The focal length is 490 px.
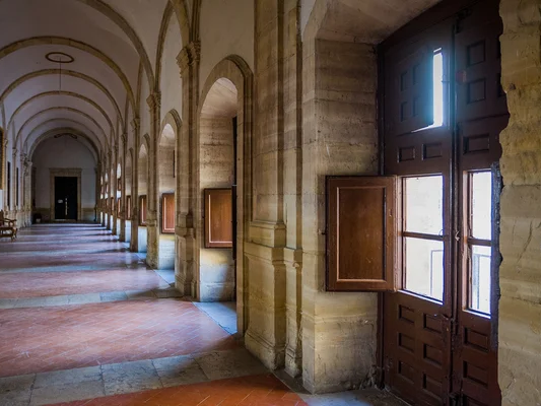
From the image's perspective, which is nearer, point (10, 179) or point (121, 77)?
point (121, 77)

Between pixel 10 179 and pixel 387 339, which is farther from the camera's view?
pixel 10 179

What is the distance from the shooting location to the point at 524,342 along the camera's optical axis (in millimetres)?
2503

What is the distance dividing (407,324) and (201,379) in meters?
2.10

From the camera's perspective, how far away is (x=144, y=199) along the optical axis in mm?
14672

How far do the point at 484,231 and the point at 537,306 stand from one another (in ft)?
4.77

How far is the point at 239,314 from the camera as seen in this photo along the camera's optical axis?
6.24 m

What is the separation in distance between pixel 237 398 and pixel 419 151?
271 centimetres

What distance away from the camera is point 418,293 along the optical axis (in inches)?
165

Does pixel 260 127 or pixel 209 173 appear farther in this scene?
pixel 209 173

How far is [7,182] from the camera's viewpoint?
25591 millimetres

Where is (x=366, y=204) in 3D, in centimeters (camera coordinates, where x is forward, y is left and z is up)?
(435, -87, -1)

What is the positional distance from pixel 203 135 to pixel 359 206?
4.44 metres

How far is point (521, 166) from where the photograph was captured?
8.26 ft

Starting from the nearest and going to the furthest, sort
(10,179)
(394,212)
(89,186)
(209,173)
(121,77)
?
(394,212), (209,173), (121,77), (10,179), (89,186)

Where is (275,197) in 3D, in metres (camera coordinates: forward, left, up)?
(5.20, -0.06, 0.06)

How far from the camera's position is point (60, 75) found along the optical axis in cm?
2095

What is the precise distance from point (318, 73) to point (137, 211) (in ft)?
39.7

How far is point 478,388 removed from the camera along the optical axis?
3.48 meters

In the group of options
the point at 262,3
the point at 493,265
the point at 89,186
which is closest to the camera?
the point at 493,265

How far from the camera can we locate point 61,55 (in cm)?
1780

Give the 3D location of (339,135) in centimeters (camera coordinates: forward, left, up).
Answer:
(450, -64, 63)

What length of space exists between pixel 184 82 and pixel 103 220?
28419 mm
